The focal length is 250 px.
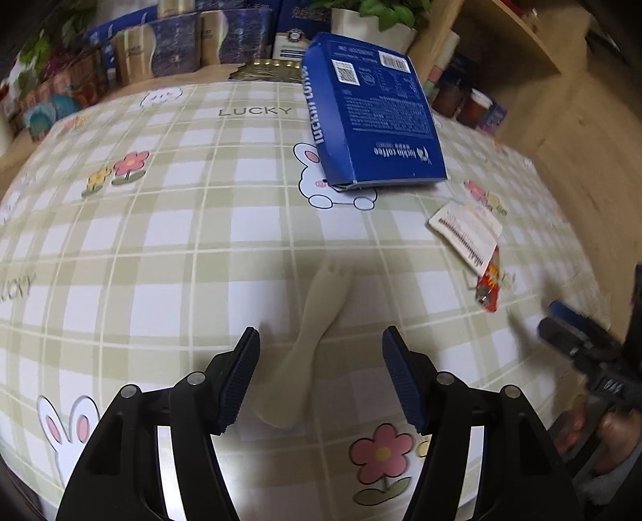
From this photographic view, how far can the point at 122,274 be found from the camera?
0.421 ft

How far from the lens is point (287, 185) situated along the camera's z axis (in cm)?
19.6

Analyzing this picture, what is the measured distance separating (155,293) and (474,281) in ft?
0.816

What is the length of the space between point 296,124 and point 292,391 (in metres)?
0.269

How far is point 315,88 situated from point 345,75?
0.106 feet

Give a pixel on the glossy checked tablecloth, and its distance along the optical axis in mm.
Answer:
(161, 249), 144 mm

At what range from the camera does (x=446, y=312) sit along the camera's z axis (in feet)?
0.548

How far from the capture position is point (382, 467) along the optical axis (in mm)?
105

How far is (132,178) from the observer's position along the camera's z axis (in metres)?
0.169

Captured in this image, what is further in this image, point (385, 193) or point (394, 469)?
point (385, 193)

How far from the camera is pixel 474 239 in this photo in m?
0.197

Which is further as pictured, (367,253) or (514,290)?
(514,290)

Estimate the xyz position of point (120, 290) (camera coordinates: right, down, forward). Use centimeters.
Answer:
(-13.1, 1.6, 12.3)

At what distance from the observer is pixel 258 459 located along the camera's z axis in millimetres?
98

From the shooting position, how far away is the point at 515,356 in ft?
0.525

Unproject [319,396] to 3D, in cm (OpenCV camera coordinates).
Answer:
(0.1, 7.1, 12.3)

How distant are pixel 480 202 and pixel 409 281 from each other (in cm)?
19.1

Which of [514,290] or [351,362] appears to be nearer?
[351,362]
